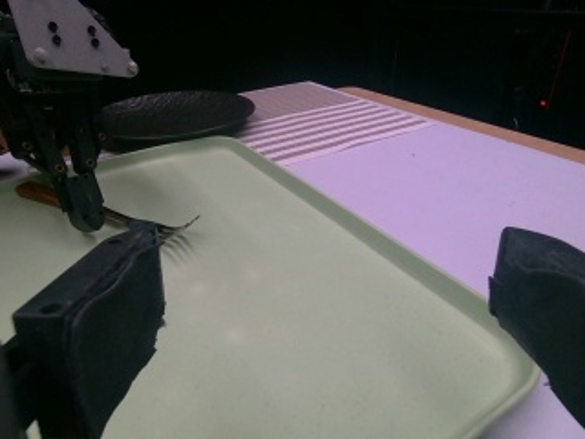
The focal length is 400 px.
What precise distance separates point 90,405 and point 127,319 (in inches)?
0.63

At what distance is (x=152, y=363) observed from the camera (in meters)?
0.192

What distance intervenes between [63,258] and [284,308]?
0.527 feet

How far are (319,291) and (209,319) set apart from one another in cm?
6.4

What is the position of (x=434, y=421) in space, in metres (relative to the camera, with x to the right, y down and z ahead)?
(0.059, 0.084, 0.164)

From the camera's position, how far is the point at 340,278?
0.244 metres

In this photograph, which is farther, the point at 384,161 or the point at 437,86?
the point at 437,86

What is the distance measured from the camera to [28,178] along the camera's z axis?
0.364 meters

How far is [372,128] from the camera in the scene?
1.624 ft

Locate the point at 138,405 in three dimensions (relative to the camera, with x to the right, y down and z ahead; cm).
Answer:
(-6.7, 8.1, 17.3)

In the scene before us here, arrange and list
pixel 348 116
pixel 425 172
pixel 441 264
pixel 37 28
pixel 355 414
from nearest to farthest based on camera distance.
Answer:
1. pixel 355 414
2. pixel 37 28
3. pixel 441 264
4. pixel 425 172
5. pixel 348 116

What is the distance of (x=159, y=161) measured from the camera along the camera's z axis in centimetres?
41.3

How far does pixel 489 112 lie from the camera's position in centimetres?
171.9

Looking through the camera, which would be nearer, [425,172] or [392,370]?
[392,370]

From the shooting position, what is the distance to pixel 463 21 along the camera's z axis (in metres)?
1.596

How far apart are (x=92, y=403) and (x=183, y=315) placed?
6.30 inches

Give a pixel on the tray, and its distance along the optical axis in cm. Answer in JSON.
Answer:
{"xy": [273, 302], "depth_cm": 22.6}

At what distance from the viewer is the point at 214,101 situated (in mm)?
569
